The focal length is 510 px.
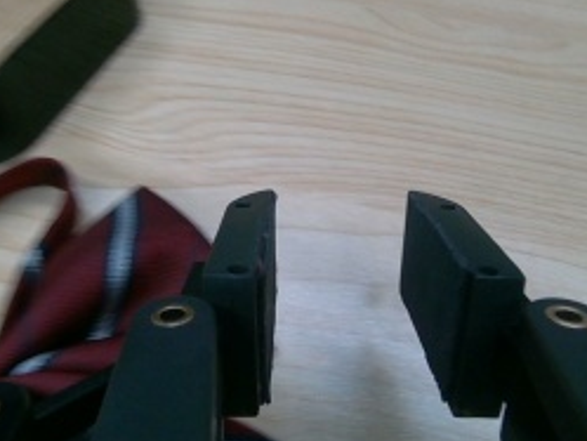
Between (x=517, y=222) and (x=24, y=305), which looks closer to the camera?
(x=24, y=305)

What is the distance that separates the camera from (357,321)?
0.131 metres

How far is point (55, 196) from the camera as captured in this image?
0.154 metres

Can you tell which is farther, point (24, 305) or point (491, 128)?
point (491, 128)

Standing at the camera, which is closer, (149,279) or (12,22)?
(149,279)

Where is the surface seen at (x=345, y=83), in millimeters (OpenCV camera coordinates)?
(18, -48, 179)

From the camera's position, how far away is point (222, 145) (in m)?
0.164

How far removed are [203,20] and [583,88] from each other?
5.62 inches

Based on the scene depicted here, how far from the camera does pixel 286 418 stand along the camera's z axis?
118mm

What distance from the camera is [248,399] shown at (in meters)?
0.078

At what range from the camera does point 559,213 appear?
0.149m

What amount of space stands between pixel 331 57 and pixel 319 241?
79 millimetres

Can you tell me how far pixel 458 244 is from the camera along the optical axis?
0.269 ft

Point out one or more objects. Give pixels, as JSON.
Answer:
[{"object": "bow tie", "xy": [119, 262]}]

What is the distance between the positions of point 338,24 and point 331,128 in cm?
5.6

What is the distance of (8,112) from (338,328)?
0.113 meters

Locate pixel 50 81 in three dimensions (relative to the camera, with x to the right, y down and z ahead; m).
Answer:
(-0.076, -0.044, 0.161)

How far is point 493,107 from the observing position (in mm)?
173
